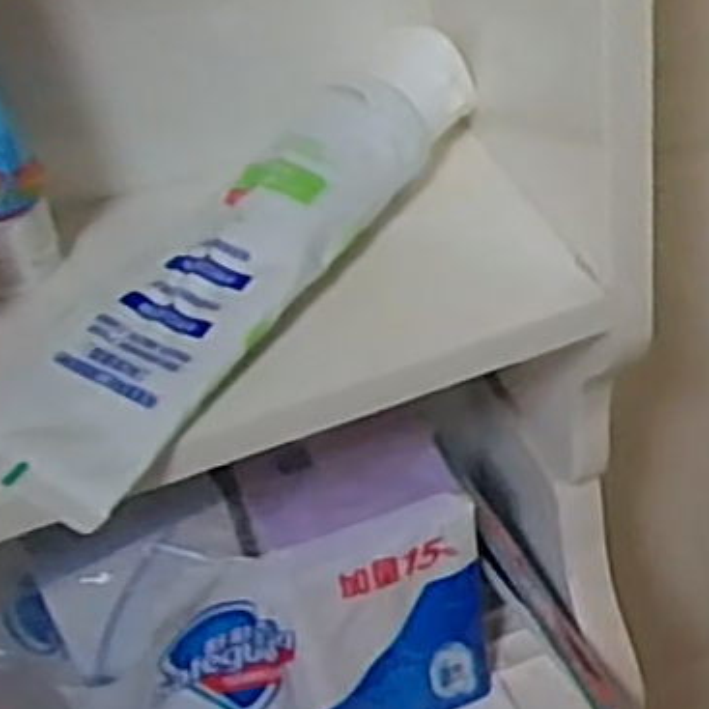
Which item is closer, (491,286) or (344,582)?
(491,286)

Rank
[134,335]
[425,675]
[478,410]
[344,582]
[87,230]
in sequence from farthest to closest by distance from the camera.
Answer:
[478,410], [425,675], [344,582], [87,230], [134,335]

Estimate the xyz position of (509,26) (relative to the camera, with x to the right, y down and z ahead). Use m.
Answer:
(0.042, -0.090, 0.361)

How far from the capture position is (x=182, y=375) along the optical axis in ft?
1.032

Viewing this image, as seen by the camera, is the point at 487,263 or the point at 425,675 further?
the point at 425,675

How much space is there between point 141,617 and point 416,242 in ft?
0.532

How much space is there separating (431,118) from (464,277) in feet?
0.169

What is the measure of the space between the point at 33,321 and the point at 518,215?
0.420 feet

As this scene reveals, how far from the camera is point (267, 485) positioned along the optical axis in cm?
42.6

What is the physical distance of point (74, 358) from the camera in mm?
322

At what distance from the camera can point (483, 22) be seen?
369 mm

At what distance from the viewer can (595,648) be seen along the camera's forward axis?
17.93 inches

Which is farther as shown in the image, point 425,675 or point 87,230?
point 425,675

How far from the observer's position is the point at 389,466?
42.0 centimetres

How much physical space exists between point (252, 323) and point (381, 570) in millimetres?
115

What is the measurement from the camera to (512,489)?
486 millimetres

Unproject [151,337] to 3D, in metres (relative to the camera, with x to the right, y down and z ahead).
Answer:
(-0.048, -0.004, 0.323)

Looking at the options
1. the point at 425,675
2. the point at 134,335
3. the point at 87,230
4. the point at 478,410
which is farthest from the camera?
the point at 478,410

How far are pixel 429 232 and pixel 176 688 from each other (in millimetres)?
175

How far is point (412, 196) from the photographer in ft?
1.196

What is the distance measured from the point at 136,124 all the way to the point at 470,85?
94 mm

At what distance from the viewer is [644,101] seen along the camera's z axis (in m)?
0.300

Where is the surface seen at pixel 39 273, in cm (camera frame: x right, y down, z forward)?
(-8.2, -2.1, 35.3)
